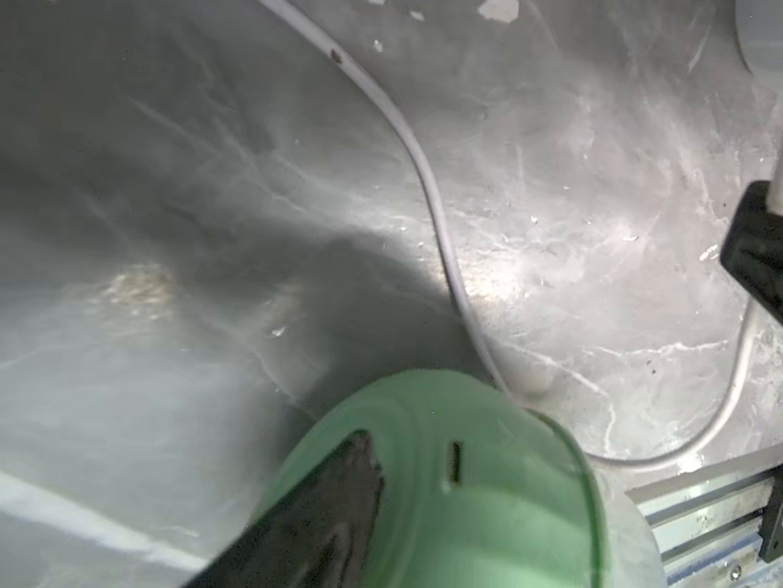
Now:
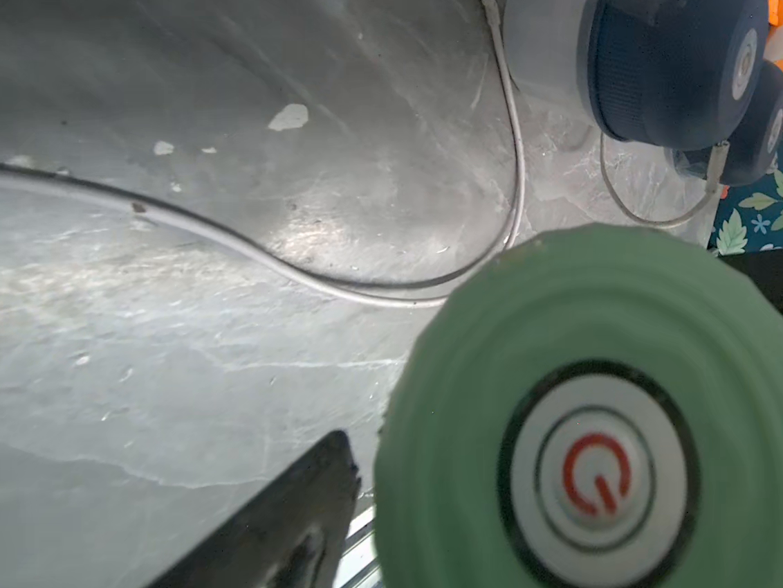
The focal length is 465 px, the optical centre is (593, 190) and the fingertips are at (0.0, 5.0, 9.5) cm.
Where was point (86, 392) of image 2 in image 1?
[252, 248]
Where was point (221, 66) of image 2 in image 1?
out of view
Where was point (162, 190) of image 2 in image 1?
[365, 44]
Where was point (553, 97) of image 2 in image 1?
out of view
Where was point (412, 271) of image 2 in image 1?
[593, 252]
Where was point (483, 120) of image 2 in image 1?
[700, 88]
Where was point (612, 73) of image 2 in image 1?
out of view
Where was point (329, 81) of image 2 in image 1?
out of view
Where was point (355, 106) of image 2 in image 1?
[566, 19]
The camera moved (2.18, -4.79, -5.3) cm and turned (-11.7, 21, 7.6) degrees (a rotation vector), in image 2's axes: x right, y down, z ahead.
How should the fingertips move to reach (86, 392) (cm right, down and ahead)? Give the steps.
In image 1: (252, 248)
Lens distortion: small
With the camera's turn undone = (252, 248) rotated by (11.7, -21, -7.6) degrees = (-104, 236)
Parallax in x = -104 - 86 = -190 px
Pixels from centre = -104 - 593 = -697 px
Depth = (focal length * move right - pixels from centre * move ahead) / parallax = (465 * 2.18 - (-697) * (-5.3)) / (-190) = (1013.7 - 3694.1) / (-190) = -2680.4 / (-190) = 14.1 cm
Right of the camera ~ -15.4 cm
Down from the camera ~ 5.7 cm
From the fingertips = (right, down, depth) - fingertips = (-15.4, 5.7, 14.1) - (0.0, 5.0, 9.5) = (-15.4, 0.7, 4.6) cm
Between the fingers? no
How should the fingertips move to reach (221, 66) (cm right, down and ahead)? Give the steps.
In image 1: out of view, so can't triangulate
Depth by eye ~ 14.3 cm
Right of the camera ~ -11.4 cm
Down from the camera ~ -3.6 cm
From the fingertips = (right, down, depth) - fingertips = (-11.4, -3.6, 14.3) - (0.0, 5.0, 9.5) = (-11.4, -8.6, 4.8) cm
Between the fingers? no
